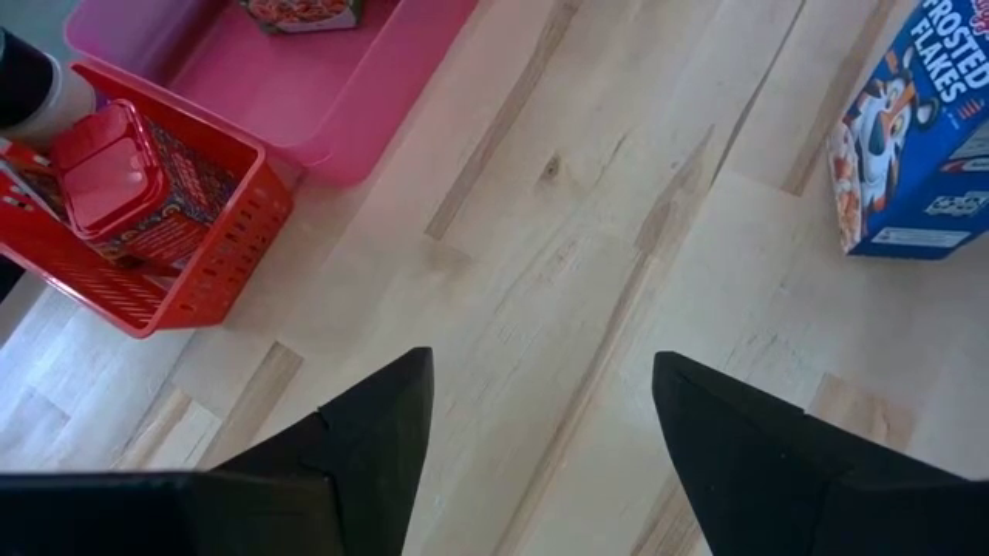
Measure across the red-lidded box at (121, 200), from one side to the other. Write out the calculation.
Actual size: about 6.8 cm
Edges: (91, 244), (169, 133)
Size in the image = sqrt((169 - 91)^2 + (244 - 133)^2) = 136 px
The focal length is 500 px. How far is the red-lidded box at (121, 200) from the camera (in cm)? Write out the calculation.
Distance from the camera = focal length * actual size / size in the image = 500 * 6.8 / 136 = 25.0 cm
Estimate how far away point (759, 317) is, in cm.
25.3
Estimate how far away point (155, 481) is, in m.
0.035
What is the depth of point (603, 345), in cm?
26.1
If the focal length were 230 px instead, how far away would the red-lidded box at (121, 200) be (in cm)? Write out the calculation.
Distance from the camera = focal length * actual size / size in the image = 230 * 6.8 / 136 = 11.5 cm
